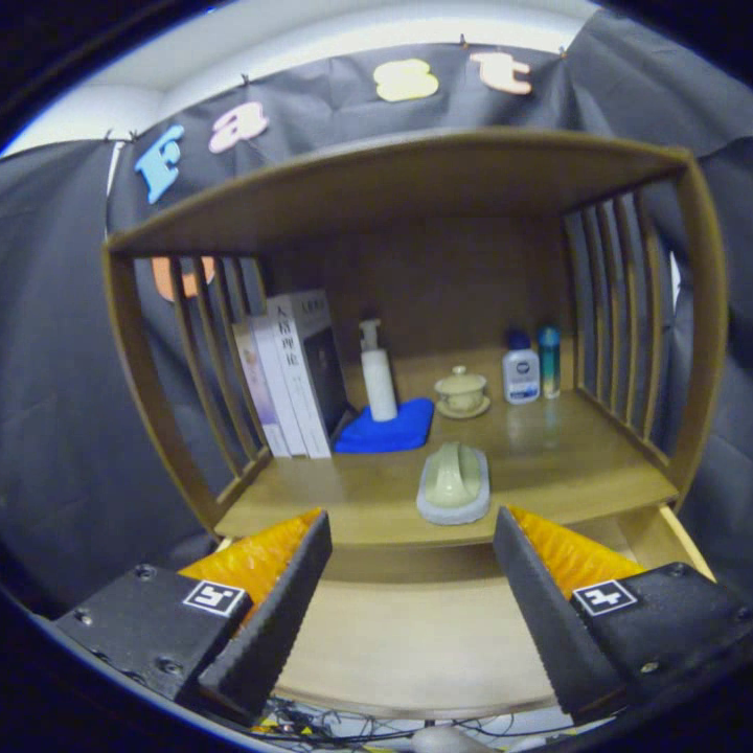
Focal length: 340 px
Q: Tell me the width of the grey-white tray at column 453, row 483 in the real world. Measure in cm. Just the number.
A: 7.2
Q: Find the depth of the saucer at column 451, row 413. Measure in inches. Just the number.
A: 21.6
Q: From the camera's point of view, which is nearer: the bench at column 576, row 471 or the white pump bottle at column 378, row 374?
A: bench
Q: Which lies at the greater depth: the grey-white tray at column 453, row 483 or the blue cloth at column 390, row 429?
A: blue cloth
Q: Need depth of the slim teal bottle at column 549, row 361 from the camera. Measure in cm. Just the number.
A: 54.8
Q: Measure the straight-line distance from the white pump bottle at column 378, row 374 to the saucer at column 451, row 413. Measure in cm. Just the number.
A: 14.0
